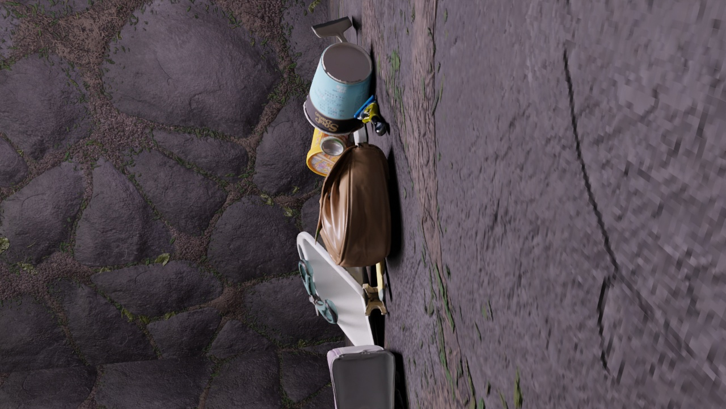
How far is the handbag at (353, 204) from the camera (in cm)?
69.9
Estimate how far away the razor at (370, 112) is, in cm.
70.8
